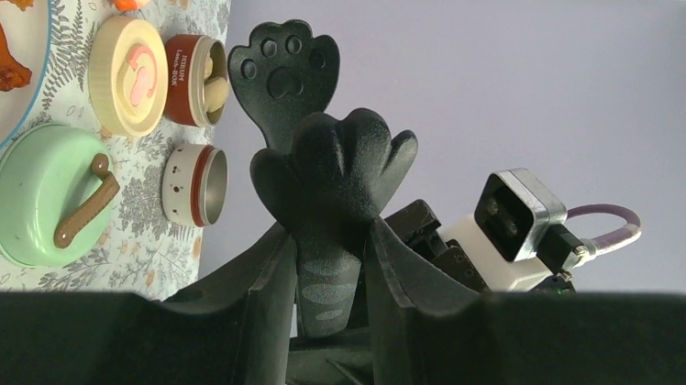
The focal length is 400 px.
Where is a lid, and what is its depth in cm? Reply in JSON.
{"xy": [53, 173], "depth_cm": 27.1}
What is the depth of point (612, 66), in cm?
79.6
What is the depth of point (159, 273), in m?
0.529
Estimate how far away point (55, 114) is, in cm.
29.9
